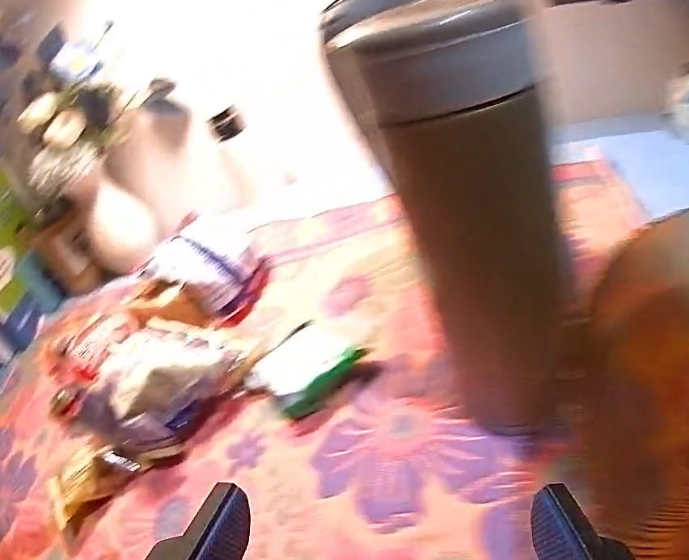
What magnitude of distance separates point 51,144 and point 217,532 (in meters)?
0.589

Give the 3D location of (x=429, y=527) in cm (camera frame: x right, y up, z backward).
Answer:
(3.9, -11.5, -20.9)

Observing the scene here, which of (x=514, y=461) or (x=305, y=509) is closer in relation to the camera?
(x=514, y=461)

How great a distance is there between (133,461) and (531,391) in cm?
27.3

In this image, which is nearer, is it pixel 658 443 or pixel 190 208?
pixel 658 443

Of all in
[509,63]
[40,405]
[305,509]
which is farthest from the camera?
[40,405]

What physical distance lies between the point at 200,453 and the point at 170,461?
27 mm

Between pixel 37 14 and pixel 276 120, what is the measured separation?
38.4cm

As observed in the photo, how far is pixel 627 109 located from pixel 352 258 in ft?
1.198

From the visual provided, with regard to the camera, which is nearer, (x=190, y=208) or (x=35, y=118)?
(x=35, y=118)

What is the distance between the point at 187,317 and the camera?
16.23 inches

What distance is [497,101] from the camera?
14.1 centimetres

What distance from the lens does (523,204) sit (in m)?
0.163

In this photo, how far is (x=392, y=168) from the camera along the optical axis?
17.2cm

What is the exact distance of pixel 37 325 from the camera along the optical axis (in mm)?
693

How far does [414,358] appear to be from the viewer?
0.992 ft

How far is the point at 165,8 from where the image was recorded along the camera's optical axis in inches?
19.84

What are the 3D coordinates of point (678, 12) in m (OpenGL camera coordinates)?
(0.343, 0.310, -0.389)

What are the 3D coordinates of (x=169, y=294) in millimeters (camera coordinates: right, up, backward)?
(-149, -9, -406)

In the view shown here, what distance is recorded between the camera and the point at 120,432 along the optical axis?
0.996 feet

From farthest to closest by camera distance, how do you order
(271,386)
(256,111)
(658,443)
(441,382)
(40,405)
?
1. (256,111)
2. (40,405)
3. (271,386)
4. (441,382)
5. (658,443)

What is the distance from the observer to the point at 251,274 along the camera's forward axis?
440 mm

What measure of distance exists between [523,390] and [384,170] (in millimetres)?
118
